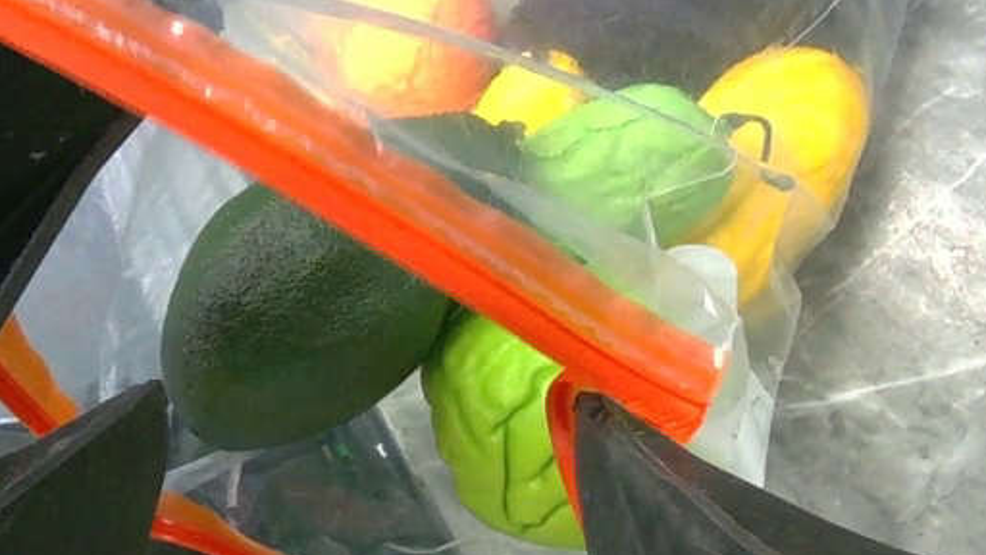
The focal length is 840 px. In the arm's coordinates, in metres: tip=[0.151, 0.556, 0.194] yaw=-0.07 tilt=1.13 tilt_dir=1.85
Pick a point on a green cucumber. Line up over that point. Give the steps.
Green cucumber: at (291, 315)
Spot straight below the gripper: (682, 411)
Error right in the picture ≈ -0.024 m
Error up in the picture ≈ 0.019 m
Picture right, in the arm's axes = (cos(yaw), sin(yaw)) = (cos(-0.07), sin(-0.07)) = (0.998, -0.070)
Picture up, in the arm's axes = (-sin(yaw), cos(yaw)) = (0.070, 0.998)
Move = error right × picture right + error up × picture up = -0.024 × (0.998, -0.070) + 0.019 × (0.070, 0.998) = (-0.023, 0.021) m
New position = tip + move = (0.151, 0.556) + (-0.023, 0.021) = (0.128, 0.577) m
Distance to move = √((-0.023)² + 0.021²) = 0.031 m
Already lined up (within 0.02 m)? 0.031 ≥ 0.02, so no
